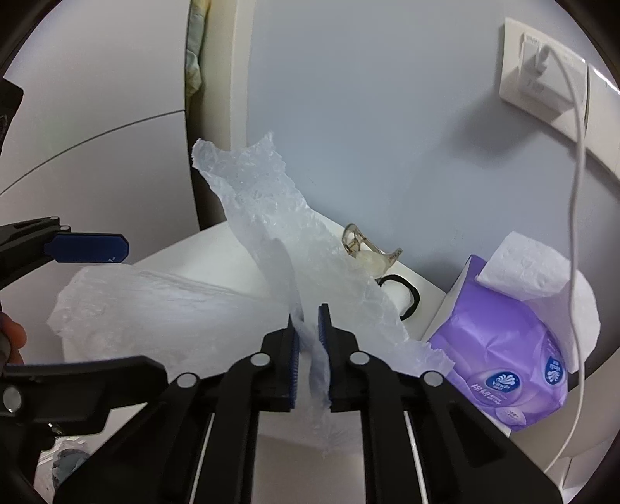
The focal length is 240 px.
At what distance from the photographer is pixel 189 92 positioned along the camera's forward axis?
0.258 meters

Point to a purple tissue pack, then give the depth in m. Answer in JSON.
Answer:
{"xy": [500, 349], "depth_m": 0.110}

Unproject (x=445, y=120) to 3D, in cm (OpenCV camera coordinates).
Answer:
(12.4, -12.3, 16.0)

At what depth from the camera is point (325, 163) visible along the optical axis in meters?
0.273

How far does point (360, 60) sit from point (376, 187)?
0.477 ft

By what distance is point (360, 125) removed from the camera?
0.221 meters

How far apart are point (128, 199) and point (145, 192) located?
0.096 ft

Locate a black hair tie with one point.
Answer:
(407, 302)

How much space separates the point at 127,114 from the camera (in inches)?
8.08

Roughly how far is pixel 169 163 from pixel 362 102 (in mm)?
283

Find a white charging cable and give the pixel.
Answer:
[573,197]

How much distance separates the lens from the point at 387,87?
7.09 inches

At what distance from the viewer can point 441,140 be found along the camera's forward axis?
17.3 centimetres

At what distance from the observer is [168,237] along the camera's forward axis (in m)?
0.365

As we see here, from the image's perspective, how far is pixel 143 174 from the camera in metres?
0.275

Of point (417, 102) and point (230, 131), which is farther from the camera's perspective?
point (230, 131)

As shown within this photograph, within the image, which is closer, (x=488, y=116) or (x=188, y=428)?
(x=188, y=428)

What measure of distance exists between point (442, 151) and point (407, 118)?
4.6cm

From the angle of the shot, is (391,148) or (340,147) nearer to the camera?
(391,148)

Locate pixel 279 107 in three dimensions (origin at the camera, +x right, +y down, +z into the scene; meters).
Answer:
(-0.039, -0.208, 0.280)
